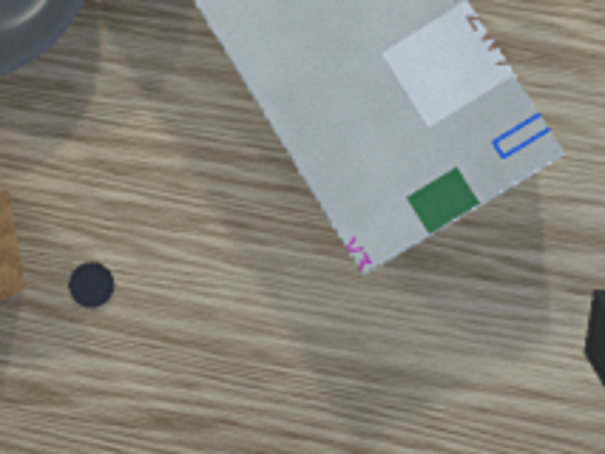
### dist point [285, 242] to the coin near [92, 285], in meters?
0.080 m

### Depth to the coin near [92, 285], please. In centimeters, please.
30.7 cm

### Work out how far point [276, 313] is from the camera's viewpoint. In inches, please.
12.0 in

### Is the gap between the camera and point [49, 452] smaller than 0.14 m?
no

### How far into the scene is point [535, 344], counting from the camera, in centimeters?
30.0 cm

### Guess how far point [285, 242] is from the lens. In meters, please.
0.302 m

